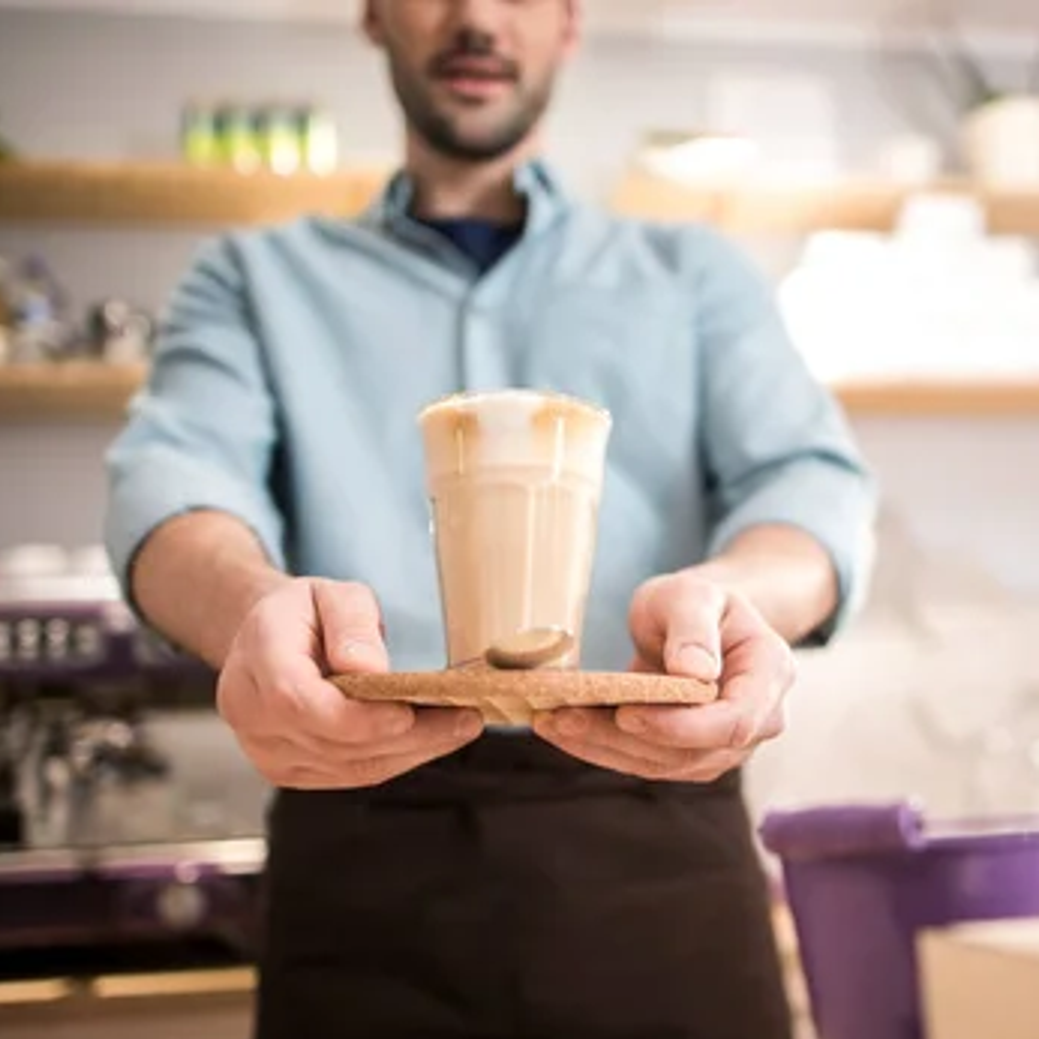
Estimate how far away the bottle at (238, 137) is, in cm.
278.7
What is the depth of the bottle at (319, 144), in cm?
283.3
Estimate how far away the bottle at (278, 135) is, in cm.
280.4
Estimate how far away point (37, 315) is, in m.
2.64
